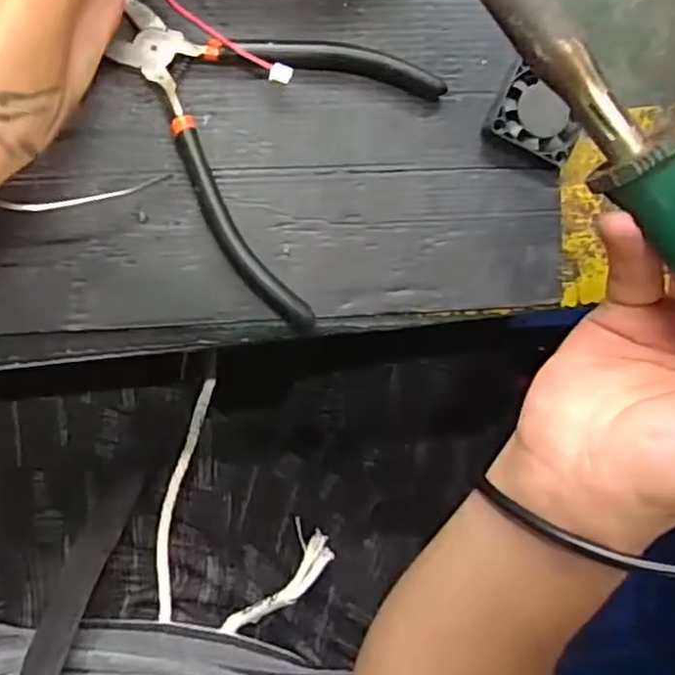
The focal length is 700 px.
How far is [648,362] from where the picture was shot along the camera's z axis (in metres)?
0.29

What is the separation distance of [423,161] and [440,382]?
21.0 cm

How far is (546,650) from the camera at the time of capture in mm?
333

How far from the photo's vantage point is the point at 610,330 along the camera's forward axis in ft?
0.96

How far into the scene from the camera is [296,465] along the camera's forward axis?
0.47m

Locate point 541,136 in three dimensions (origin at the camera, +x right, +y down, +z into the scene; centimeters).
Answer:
(9.2, -9.2, 31.5)

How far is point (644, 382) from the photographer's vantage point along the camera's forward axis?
27.7cm

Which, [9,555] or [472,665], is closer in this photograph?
[472,665]

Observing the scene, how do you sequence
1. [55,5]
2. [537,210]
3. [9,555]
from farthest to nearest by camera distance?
[9,555]
[537,210]
[55,5]

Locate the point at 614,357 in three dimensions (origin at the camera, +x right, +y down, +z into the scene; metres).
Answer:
(0.108, 0.006, 0.287)

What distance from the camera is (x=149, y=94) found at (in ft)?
0.96

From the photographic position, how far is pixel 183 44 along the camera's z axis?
0.28 m

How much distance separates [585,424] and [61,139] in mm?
241

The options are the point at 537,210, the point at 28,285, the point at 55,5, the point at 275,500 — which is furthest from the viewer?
the point at 275,500

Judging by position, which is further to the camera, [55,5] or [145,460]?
[145,460]

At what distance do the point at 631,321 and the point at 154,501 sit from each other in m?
0.28

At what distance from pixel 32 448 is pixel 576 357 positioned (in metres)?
0.32

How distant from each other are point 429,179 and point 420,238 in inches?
1.07

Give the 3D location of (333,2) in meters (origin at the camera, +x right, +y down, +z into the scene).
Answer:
(-0.002, -0.153, 0.303)

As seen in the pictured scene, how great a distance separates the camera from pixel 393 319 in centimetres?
32.2

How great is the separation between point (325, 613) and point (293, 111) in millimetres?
307

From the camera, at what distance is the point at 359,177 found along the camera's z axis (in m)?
0.31

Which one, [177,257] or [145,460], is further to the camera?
[145,460]
